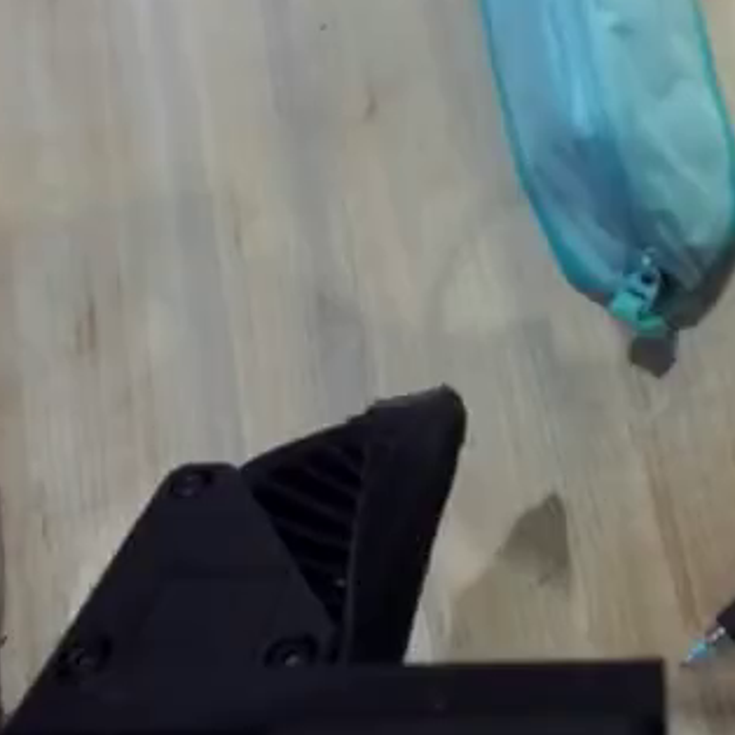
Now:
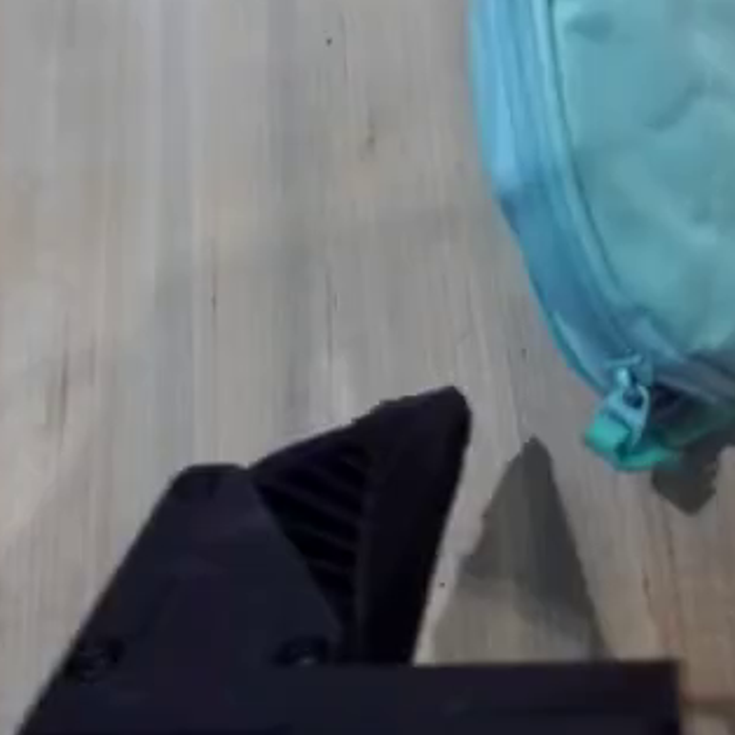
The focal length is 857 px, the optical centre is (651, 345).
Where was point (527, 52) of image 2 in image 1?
[586, 44]
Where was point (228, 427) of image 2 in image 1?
[266, 346]
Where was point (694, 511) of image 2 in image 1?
[661, 375]
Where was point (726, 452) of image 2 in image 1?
[681, 332]
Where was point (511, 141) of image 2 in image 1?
[580, 101]
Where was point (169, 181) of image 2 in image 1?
[180, 138]
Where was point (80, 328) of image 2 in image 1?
[102, 265]
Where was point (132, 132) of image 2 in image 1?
[134, 96]
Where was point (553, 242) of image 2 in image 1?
[607, 167]
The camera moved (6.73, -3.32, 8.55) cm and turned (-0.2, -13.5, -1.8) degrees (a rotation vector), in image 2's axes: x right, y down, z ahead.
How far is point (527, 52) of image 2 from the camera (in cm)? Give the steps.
Match in image 1: (586, 44)
Lens distortion: small
Without the rotation = (586, 44) rotated by (0.2, 13.5, 1.8) degrees = (799, 38)
Disparity in x = 799 - 527 = 272 px
Pixels from centre = 799 - 651 = 148 px
Depth = (focal length · move right - pixels from centre · move ahead) / disparity = (857 · 6.73 - 148 · 8.55) / 272 = (5767.61 - 1265.4) / 272 = 4502.21 / 272 = 16.6 cm
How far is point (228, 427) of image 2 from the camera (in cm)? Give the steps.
Match in image 1: (266, 346)
Lens distortion: small
Without the rotation = (266, 346) rotated by (0.2, 13.5, 1.8) degrees = (489, 335)
Disparity in x = 489 - 228 = 261 px
Pixels from centre = 489 - 651 = -162 px
Depth = (focal length · move right - pixels from centre · move ahead) / disparity = (857 · 6.73 - (-162) · 8.55) / 261 = (5767.61 - (-1385.1)) / 261 = 7152.71 / 261 = 27.4 cm
